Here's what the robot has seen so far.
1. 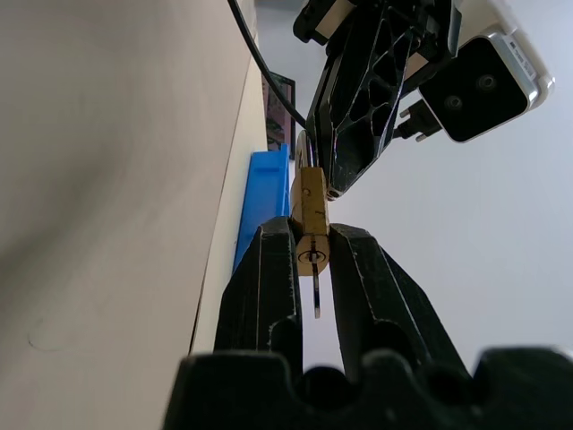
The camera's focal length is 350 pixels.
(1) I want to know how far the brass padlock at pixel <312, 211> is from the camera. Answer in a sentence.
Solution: The brass padlock at pixel <312, 211> appears at a camera distance of 0.099 meters.
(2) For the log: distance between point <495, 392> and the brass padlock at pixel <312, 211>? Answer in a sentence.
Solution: The actual distance between point <495, 392> and the brass padlock at pixel <312, 211> is close to 0.060 meters.
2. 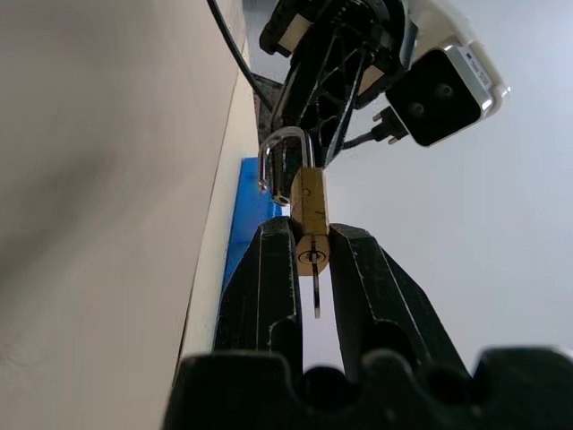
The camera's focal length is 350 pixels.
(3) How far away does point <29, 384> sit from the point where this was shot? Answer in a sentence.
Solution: The camera sees point <29, 384> at a depth of 0.131 meters.
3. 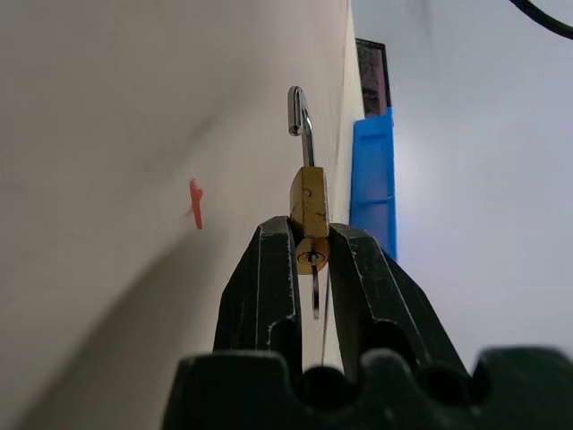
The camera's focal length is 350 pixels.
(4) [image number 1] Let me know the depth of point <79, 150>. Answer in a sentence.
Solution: The range from the camera to point <79, 150> is 0.150 meters.
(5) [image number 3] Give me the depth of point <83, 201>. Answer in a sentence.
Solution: Along the camera's viewing axis, point <83, 201> is 0.073 meters out.
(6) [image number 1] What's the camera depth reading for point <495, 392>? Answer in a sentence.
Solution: By my estimate, point <495, 392> is 0.049 meters from the camera.
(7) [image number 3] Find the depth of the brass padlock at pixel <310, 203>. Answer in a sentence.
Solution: Along the camera's viewing axis, the brass padlock at pixel <310, 203> is 0.099 meters out.
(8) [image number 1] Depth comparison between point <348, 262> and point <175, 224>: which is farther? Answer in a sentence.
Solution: Of point <348, 262> and point <175, 224>, the more remote from the camera is point <175, 224>.
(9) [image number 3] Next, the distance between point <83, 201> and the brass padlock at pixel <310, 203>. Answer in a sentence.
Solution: Between point <83, 201> and the brass padlock at pixel <310, 203>, the distance is 0.056 meters.
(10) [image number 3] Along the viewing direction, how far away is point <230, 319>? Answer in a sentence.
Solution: Point <230, 319> appears at a camera distance of 0.064 meters.
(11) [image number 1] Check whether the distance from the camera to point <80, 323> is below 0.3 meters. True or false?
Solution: True
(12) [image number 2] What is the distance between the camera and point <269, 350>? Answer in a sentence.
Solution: Looking through the camera, point <269, 350> is about 0.061 meters away.
